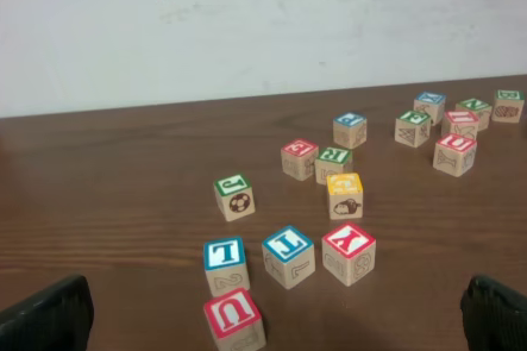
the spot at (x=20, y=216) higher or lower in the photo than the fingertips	higher
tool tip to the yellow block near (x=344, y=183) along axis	23.8cm
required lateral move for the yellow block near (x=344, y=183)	right
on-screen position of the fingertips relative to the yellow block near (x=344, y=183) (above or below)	below
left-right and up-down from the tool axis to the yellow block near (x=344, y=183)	right: 6.4cm, down: 10.1cm
